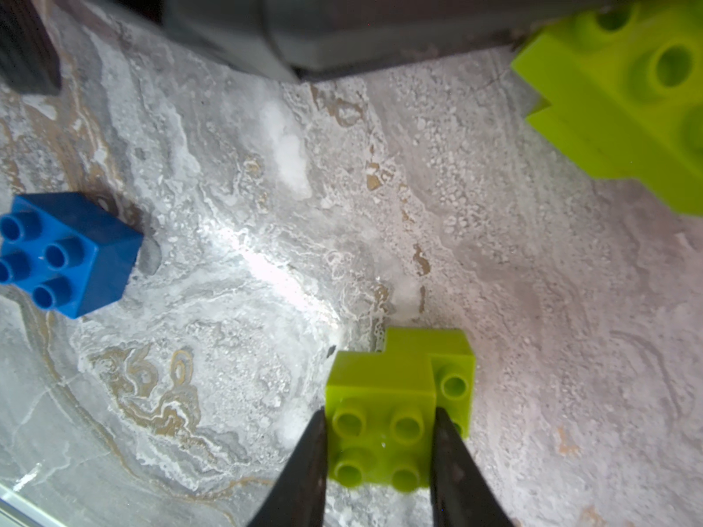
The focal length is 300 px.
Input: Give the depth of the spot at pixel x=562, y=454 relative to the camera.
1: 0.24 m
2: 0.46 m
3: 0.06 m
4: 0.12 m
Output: 4
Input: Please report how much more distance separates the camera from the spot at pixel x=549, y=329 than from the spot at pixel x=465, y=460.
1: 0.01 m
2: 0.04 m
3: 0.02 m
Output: 2
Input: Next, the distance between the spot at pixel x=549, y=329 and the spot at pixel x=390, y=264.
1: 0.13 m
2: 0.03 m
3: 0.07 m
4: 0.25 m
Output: 3
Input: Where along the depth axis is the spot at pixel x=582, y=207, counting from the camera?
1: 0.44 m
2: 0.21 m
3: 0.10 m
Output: 3
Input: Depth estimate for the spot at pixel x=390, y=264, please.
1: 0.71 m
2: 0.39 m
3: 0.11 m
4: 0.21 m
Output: 3
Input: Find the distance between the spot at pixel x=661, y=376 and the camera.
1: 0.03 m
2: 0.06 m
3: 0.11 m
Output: 3
